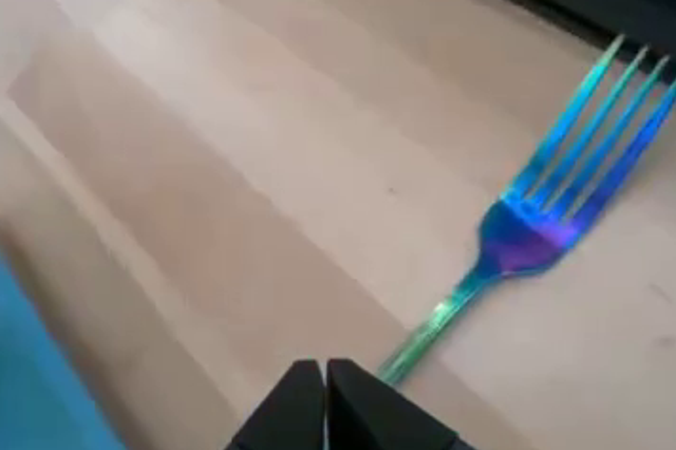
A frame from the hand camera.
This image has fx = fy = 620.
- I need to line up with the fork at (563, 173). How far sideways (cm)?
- 7.1 cm to the right
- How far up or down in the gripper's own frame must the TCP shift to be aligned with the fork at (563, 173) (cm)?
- 2.5 cm up
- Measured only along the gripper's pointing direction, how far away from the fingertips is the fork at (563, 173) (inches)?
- 3.1 in
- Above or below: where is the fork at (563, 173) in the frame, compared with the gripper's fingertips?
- above
